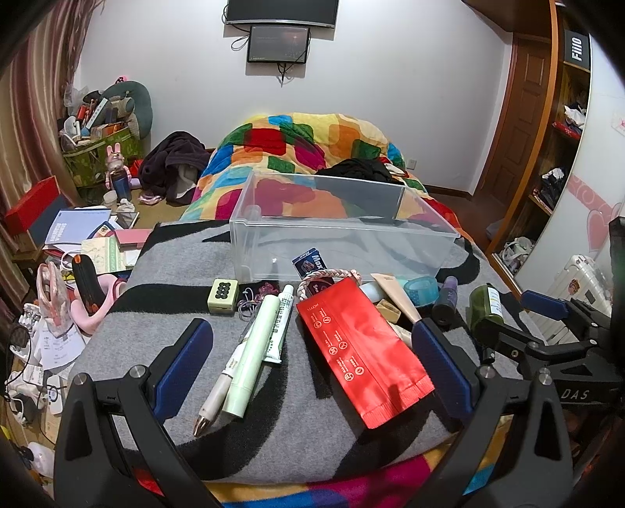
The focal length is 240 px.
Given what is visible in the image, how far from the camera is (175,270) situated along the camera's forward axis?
0.790 feet

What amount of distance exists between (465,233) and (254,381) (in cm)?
75.4

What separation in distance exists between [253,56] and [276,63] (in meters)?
0.174

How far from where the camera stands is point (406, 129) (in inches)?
68.31

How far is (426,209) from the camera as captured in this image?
1.043 ft

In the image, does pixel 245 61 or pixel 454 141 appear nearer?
pixel 245 61

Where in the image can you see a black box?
(577, 48)

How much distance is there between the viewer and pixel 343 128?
0.897m

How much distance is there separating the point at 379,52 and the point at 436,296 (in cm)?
187.8

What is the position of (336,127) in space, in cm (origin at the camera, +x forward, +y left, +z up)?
(89.3, -9.8, 51.5)

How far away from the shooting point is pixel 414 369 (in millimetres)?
136

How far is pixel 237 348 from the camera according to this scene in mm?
173

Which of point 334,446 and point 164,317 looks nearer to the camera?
point 334,446

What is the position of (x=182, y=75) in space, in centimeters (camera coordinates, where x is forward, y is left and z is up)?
(117.1, 93.5, 126.4)

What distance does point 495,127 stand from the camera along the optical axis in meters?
1.614

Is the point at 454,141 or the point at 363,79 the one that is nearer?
the point at 363,79

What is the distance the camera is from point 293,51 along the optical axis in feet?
3.854

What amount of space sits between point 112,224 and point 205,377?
0.753 metres
